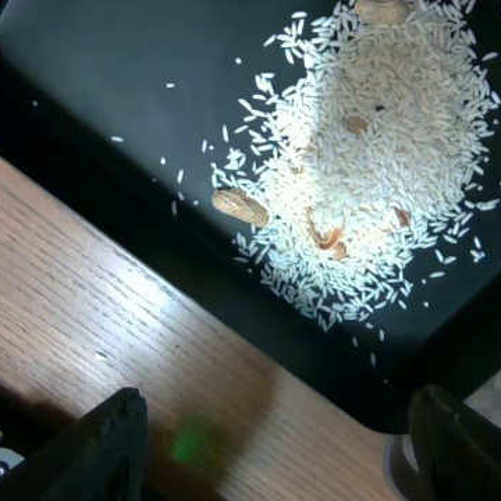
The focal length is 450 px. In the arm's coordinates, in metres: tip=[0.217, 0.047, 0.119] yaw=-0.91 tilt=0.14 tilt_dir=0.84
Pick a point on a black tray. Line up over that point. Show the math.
Black tray: pixel (84, 56)
Where the gripper would land: (280, 238)
Offset right in the image ≈ -0.087 m
Offset up in the image ≈ 0.080 m
Image right, in the arm's axes = (cos(yaw), sin(yaw)) = (cos(-0.91), sin(-0.91)) = (0.614, -0.790)
Image up, in the arm's axes = (-sin(yaw), cos(yaw)) = (0.790, 0.614)
Move = offset right · image right + offset up · image up = -0.087 · (0.614, -0.790) + 0.080 · (0.790, 0.614) = (0.010, 0.118) m
New position = tip + move = (0.217, 0.047) + (0.010, 0.118) = (0.227, 0.165) m
Distance to move = √(0.010² + 0.118²) = 0.118 m
Lined up to begin with (within 0.02 m)? 0.118 ≥ 0.02, so no
